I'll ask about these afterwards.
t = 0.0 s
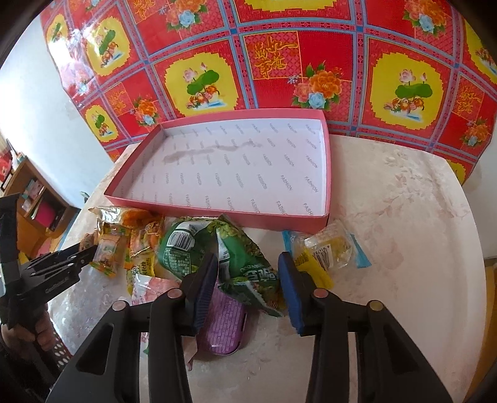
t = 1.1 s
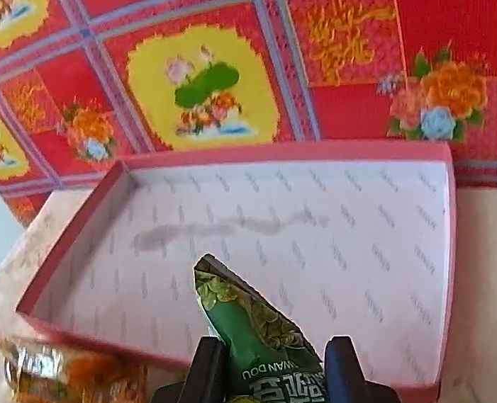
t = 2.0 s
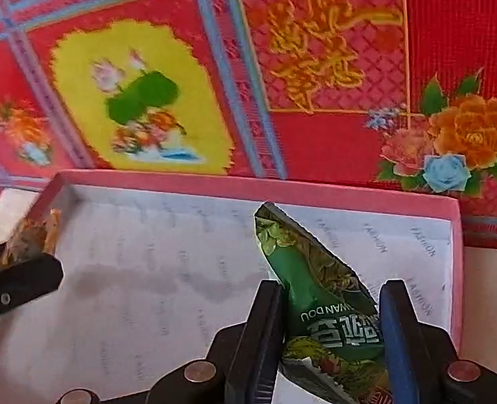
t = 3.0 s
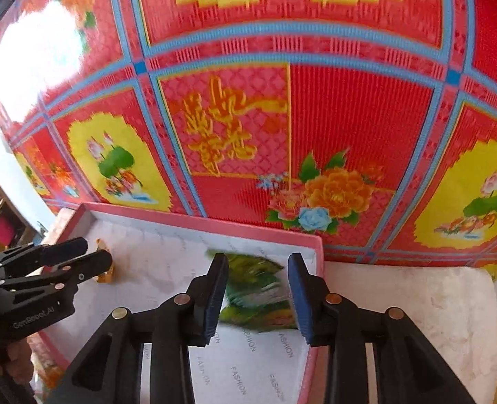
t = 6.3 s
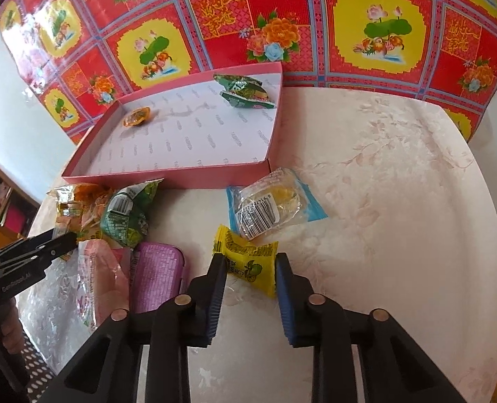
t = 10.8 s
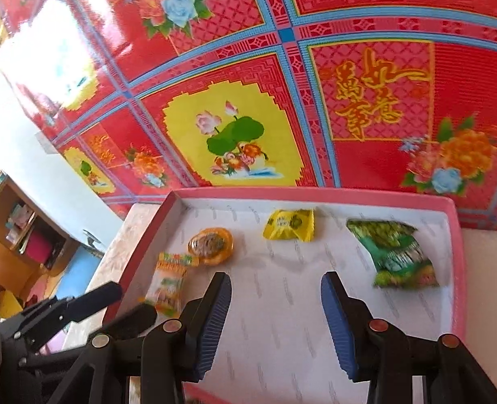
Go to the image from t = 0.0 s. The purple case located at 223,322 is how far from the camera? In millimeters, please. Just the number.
115
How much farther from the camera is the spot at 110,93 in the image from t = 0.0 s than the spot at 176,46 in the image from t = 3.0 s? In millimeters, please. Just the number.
172
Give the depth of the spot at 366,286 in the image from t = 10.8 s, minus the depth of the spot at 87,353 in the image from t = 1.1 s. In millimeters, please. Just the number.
-68
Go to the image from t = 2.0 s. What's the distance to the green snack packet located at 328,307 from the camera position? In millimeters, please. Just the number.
111
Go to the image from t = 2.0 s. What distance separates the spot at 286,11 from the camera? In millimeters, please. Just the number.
149
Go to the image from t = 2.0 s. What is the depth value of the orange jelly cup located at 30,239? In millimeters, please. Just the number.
196
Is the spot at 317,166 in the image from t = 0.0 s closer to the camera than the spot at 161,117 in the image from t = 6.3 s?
Yes
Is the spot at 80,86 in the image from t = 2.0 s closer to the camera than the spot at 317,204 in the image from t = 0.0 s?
No
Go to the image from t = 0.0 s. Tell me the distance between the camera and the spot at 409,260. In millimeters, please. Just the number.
120
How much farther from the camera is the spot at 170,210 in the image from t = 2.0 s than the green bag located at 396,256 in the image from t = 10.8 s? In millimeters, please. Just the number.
143
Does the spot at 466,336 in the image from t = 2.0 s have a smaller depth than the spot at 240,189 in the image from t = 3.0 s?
No
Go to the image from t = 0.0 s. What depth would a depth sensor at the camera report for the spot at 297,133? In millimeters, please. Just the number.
244
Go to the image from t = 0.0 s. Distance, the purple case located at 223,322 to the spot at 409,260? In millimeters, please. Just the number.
164
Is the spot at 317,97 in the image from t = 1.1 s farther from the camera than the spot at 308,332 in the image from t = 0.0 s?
Yes
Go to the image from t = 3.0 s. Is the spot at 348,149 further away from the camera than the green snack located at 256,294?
No
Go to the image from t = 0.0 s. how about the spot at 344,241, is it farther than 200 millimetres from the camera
No
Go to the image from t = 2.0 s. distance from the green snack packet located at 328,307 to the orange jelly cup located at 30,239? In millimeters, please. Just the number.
161
